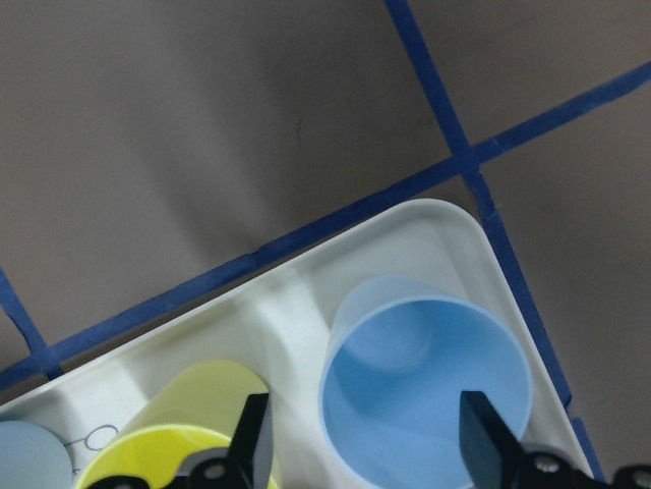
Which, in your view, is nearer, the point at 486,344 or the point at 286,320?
the point at 486,344

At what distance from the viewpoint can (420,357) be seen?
248mm

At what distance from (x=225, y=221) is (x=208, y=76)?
70mm

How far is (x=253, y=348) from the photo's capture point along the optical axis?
9.70 inches

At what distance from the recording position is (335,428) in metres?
0.18

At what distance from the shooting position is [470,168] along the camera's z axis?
241 mm

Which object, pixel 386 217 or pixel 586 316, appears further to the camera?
pixel 586 316

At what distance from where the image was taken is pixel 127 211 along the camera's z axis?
0.767ft

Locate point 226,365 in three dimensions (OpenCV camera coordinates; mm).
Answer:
(-51, 60, 238)

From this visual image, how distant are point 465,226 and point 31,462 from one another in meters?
0.24

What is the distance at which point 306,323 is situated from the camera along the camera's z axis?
0.25 metres

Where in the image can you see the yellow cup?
(174, 432)

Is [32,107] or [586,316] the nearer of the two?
[32,107]

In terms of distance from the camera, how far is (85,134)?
0.23 m

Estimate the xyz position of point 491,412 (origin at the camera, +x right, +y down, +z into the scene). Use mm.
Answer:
(47, 48, 137)

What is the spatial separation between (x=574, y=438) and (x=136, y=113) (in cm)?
28.3

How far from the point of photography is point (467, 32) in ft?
0.76

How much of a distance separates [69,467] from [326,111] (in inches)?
8.82
